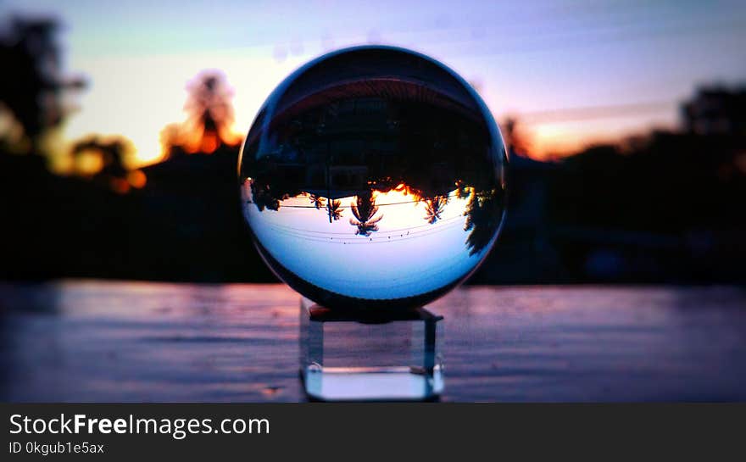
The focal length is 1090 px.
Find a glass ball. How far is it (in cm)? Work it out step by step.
Pixel: (373, 179)
Edges: (253, 235), (495, 125)
Size in pixels = √((495 − 253)² + (235 − 125)²) = 266 px
Actual size ≈ 7.8 cm
Distance = focal length × actual size / size in pixels = 1090 × 7.8 / 266 = 32.0 cm
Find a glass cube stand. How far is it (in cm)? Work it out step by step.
Pixel: (370, 353)
Edges: (300, 348), (441, 360)
Size in pixels = √((441 − 300)² + (360 − 348)²) = 142 px
Actual size ≈ 4.3 cm
Distance = focal length × actual size / size in pixels = 1090 × 4.3 / 142 = 33.0 cm
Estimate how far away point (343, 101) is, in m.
0.32
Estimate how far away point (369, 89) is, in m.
0.32
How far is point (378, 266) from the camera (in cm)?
31.4
